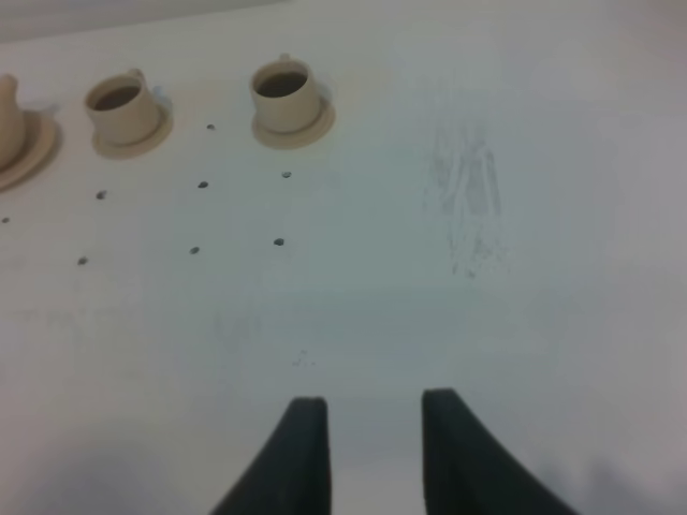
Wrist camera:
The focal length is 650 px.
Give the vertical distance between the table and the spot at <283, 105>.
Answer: roughly 3.6 centimetres
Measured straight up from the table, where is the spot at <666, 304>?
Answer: roughly 0.0 centimetres
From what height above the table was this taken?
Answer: roughly 35.1 centimetres
